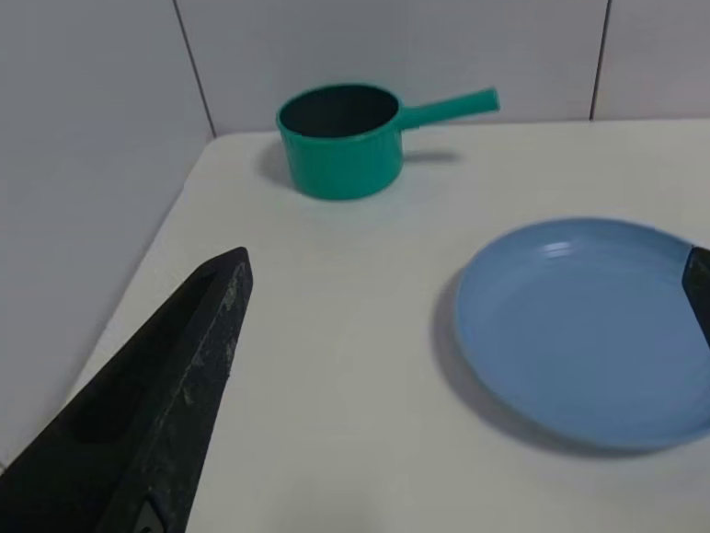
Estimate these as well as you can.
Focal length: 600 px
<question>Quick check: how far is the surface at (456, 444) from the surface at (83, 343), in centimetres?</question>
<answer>About 26.6 cm, straight-line.</answer>
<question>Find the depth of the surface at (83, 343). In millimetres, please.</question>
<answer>428 mm.</answer>
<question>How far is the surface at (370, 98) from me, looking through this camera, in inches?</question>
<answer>Approximately 23.0 in.</answer>
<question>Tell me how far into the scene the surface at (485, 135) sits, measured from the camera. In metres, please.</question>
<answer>About 0.592 m.</answer>
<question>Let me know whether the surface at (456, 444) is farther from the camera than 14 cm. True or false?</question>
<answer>true</answer>
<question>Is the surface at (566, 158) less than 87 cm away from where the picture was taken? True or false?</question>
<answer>true</answer>
